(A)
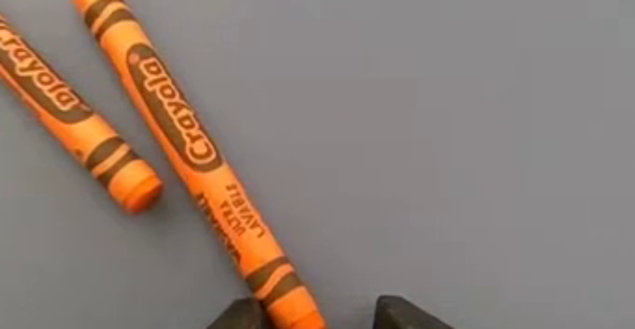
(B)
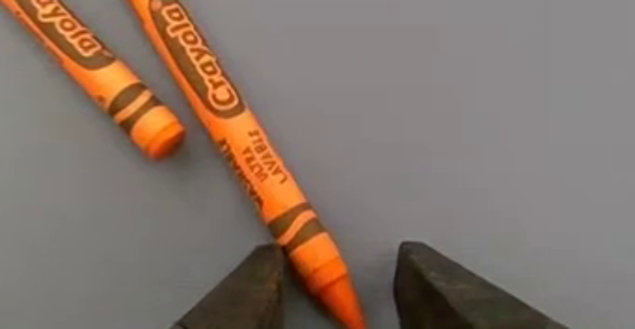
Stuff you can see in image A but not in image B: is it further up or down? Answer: Up
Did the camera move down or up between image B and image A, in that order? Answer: Up
